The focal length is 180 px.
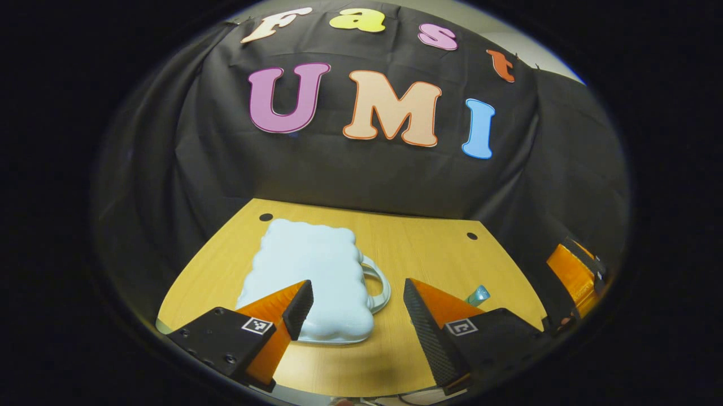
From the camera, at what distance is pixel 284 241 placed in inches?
12.79

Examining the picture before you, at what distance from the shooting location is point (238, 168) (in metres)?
0.609

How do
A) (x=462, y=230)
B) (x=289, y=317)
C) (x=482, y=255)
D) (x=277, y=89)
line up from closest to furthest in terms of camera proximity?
(x=289, y=317) < (x=277, y=89) < (x=482, y=255) < (x=462, y=230)

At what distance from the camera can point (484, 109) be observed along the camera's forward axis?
50.1cm

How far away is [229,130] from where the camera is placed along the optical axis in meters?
0.509

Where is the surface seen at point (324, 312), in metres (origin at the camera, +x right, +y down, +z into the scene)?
(-0.051, 0.163, 0.205)

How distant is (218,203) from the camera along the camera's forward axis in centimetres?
67.4

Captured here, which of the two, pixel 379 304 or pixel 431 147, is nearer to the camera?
pixel 379 304

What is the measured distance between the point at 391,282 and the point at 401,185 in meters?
0.408

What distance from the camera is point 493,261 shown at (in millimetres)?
507

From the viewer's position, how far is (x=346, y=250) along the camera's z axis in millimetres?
340

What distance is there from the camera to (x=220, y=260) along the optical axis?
37.1 centimetres

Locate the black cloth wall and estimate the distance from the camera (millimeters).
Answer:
(349, 175), 644 millimeters

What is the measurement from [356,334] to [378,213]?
57.6 cm

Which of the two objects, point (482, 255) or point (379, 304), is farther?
point (482, 255)

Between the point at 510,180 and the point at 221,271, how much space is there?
1186 mm

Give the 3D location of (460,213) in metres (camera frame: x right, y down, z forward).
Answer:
(0.455, 0.032, 0.745)

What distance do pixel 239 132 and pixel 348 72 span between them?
46.7cm
